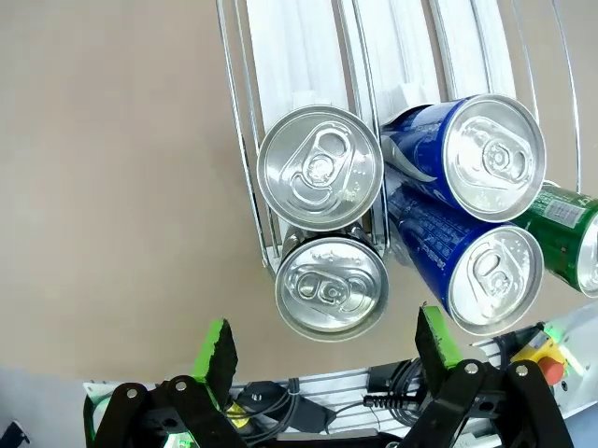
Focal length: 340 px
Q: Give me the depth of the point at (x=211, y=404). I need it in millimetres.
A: Approximately 90 millimetres.
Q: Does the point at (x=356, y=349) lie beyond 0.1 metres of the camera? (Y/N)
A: Y.
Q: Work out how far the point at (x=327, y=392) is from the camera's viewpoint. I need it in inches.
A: Approximately 19.3 inches.
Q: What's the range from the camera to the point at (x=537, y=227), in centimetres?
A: Approximately 16.6 centimetres.
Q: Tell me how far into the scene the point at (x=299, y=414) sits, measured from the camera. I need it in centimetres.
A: Approximately 48.8 centimetres.
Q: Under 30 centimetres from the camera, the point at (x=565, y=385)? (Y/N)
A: N.
